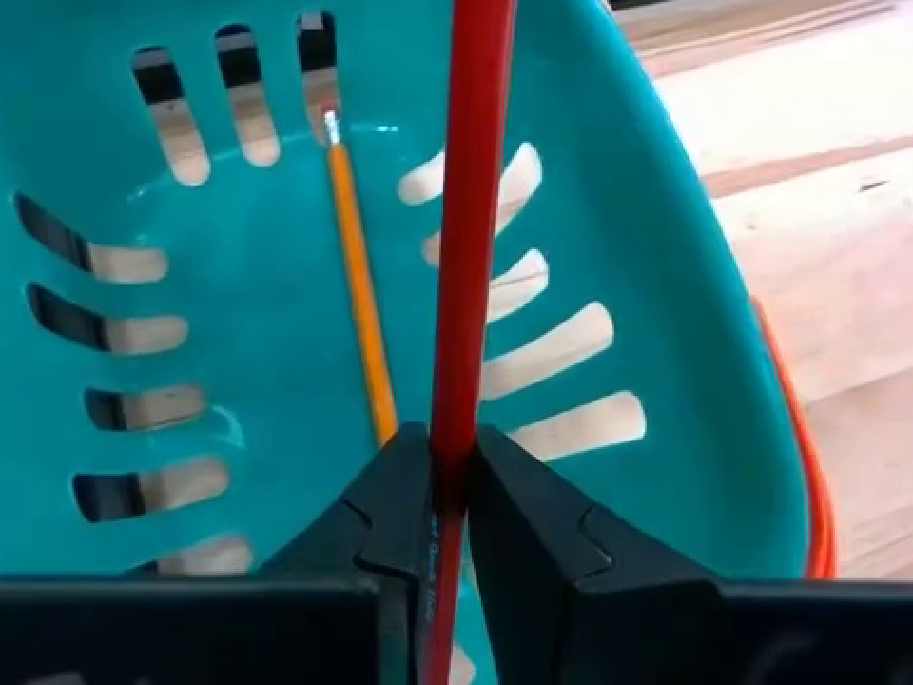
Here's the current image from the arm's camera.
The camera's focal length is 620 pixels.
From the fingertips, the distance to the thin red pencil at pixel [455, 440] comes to 0.017 metres.
